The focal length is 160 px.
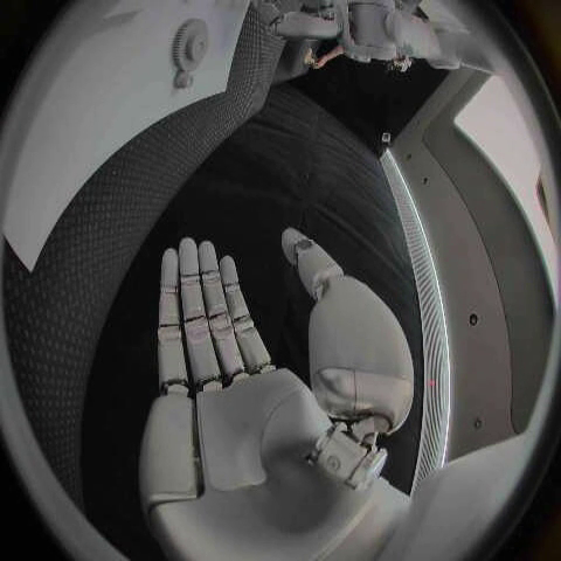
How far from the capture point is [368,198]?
129.2 centimetres

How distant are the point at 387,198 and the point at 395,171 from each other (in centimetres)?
73.6

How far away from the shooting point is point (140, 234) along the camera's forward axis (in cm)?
19.2

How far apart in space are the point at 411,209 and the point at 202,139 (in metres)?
2.281

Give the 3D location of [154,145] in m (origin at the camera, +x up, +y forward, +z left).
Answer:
(0.147, 0.145, 0.166)

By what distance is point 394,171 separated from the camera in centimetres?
184.8

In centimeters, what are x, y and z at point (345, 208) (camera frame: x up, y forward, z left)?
(41.0, 102.1, -49.6)

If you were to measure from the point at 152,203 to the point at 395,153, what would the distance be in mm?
3171

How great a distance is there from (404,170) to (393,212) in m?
0.796

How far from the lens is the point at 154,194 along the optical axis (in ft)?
0.629

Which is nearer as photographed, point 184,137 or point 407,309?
point 184,137

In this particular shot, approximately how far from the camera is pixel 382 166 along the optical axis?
211.9 cm

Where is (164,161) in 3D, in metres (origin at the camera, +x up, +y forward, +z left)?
(0.147, 0.180, 0.175)

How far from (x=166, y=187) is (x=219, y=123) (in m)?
0.190

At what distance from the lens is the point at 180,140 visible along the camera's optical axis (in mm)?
193

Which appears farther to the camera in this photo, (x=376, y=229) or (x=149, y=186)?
(x=376, y=229)

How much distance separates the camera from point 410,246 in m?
1.411

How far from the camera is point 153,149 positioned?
146mm

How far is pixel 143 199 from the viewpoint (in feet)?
0.555

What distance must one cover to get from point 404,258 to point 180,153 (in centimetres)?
184.4
